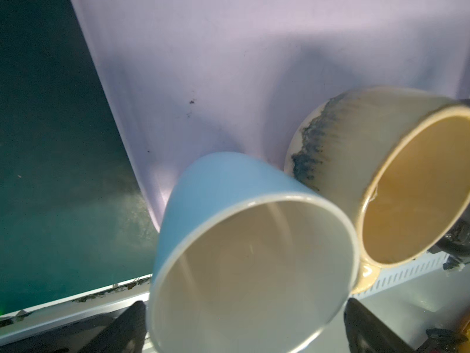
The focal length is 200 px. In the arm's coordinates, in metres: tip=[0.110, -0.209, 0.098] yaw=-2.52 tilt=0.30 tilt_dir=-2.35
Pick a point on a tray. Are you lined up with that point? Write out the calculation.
Tray: pixel (241, 61)
Where the gripper would land: (213, 215)
Error right in the image ≈ 0.026 m
Error up in the image ≈ 0.107 m
Image right, in the arm's axes = (cos(yaw), sin(yaw)) = (cos(-2.52), sin(-2.52)) = (-0.813, -0.582)
Image up, in the arm's axes = (-sin(yaw), cos(yaw)) = (0.582, -0.813)
Move = error right · image right + error up · image up = 0.026 · (-0.813, -0.582) + 0.107 · (0.582, -0.813) = (0.041, -0.102) m
New position = tip + move = (0.110, -0.209) + (0.041, -0.102) = (0.151, -0.311) m
Length of the move = √(0.041² + (-0.102)²) = 0.110 m
Lined up (within 0.02 m)? 0.110 ≥ 0.02, so no
